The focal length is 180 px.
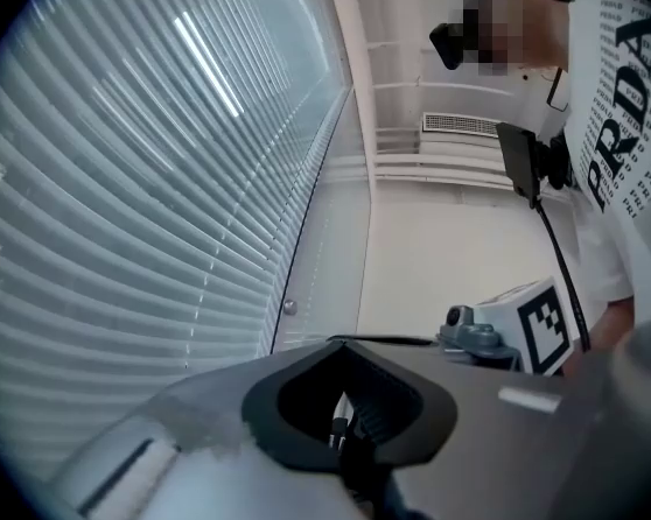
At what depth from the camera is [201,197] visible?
0.189 m

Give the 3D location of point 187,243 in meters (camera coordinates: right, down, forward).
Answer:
(-0.163, -0.018, 0.179)

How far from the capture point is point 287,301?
357 millimetres

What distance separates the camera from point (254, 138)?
249mm

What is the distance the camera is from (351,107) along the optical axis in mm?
714

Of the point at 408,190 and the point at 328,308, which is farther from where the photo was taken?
the point at 408,190

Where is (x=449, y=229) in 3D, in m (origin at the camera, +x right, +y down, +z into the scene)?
(1.286, -0.308, 1.561)

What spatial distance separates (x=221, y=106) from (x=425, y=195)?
2.137 metres

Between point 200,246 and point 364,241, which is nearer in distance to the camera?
point 200,246

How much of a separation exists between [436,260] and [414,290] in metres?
0.378

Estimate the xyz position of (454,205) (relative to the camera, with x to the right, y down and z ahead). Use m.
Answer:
(1.462, -0.604, 1.651)

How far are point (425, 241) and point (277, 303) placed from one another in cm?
164.2

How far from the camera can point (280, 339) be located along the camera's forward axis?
349 mm

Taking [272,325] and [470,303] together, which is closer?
[272,325]

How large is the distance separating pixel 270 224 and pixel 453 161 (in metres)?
1.847

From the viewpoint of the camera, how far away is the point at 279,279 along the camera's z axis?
35.5 cm

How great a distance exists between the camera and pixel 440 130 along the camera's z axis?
3.722 feet

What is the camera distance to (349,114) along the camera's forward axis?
688 millimetres

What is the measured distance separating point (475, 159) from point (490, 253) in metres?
0.970

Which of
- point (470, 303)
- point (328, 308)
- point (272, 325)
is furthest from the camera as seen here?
point (470, 303)

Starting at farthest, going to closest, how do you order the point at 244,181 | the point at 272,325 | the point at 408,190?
the point at 408,190
the point at 272,325
the point at 244,181

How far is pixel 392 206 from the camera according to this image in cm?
178.7

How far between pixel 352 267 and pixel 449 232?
125.3cm
